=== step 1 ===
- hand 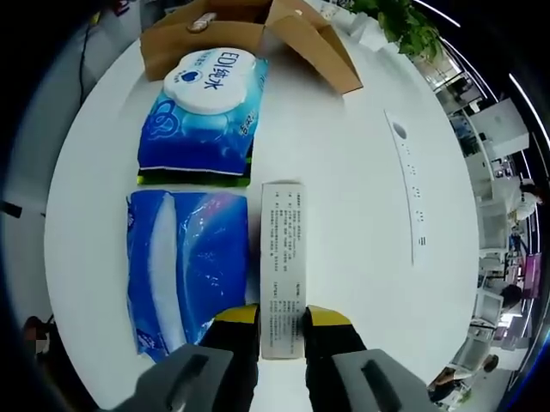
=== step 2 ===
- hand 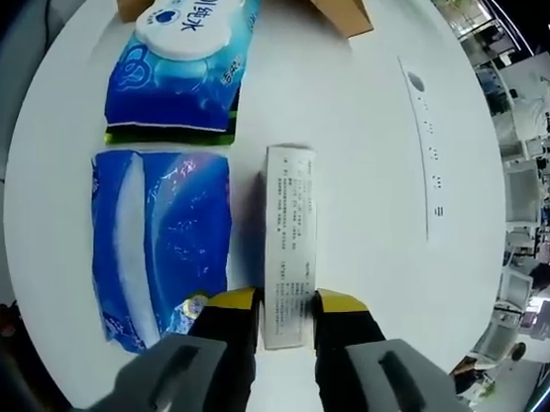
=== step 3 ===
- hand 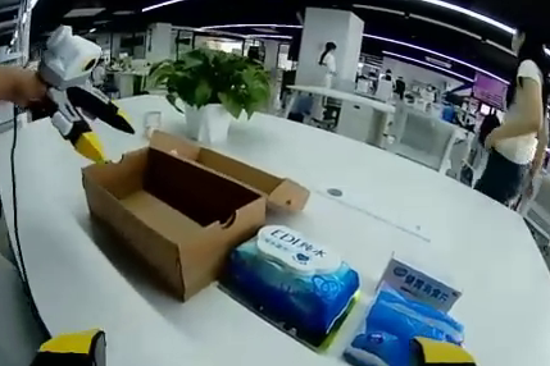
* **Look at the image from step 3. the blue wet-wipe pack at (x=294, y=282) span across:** 6 in.
